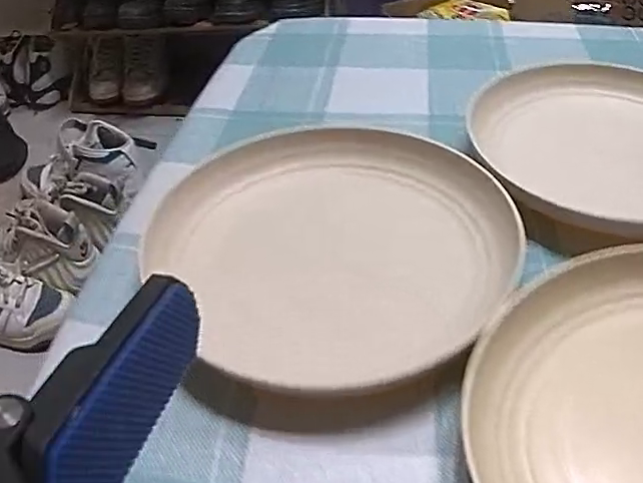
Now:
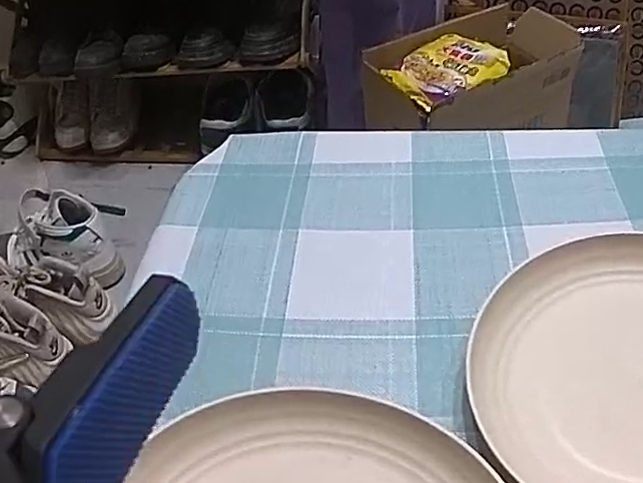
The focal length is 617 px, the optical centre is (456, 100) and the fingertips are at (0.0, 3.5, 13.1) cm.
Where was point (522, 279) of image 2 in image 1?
[510, 84]
